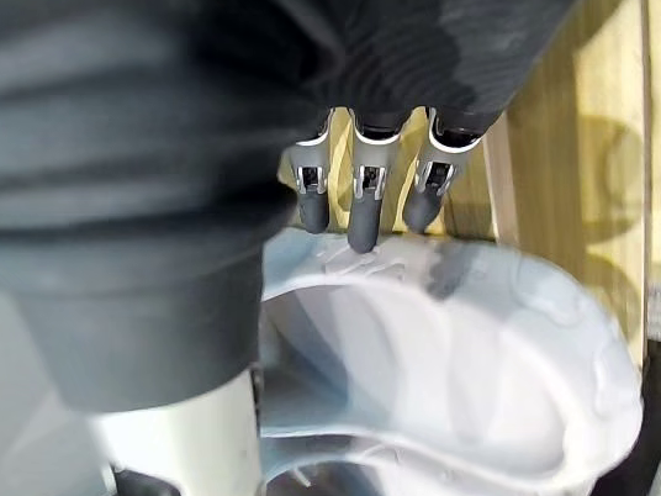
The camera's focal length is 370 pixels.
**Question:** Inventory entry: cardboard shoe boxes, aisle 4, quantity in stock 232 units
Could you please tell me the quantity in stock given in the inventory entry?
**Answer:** The quantity in stock is 232 units.

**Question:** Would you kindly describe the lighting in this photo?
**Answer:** The lighting is bright and strong, with some pale areas looking washed out and distinct shadows elsewhere.

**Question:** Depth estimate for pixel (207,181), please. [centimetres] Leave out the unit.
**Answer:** 4.3

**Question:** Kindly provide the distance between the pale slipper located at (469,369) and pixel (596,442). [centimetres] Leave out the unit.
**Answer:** 3.8

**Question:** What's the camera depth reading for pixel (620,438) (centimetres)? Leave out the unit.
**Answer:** 10.1

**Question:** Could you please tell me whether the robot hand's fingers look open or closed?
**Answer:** The hand looks open, with its three visible fingers extended.

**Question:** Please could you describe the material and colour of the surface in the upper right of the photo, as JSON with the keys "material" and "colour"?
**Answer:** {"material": "wood-like", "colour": "yellowish brown"}

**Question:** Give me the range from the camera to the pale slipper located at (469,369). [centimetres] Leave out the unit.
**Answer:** 12.5

